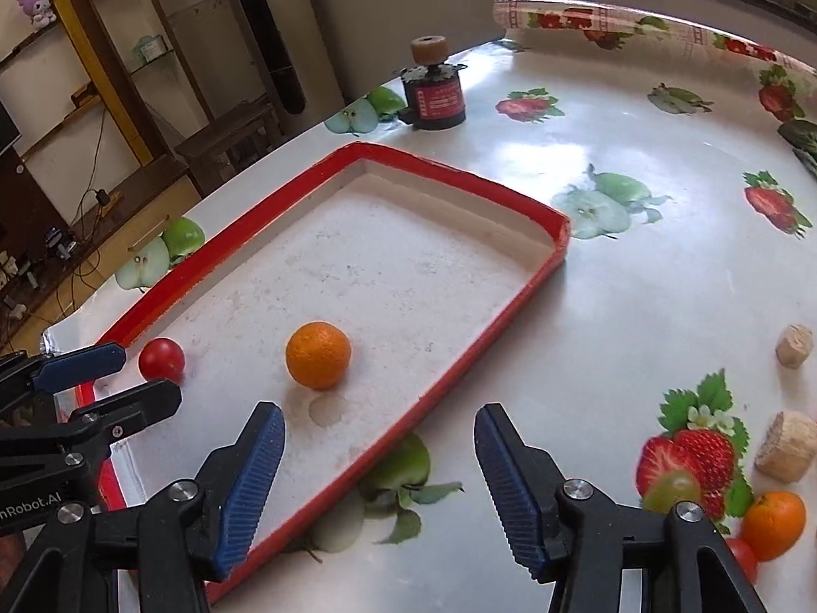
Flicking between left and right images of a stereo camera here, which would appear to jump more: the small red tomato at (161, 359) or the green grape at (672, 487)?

the green grape

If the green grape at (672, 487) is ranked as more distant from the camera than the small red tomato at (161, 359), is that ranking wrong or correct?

wrong

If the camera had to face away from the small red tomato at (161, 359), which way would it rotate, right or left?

right

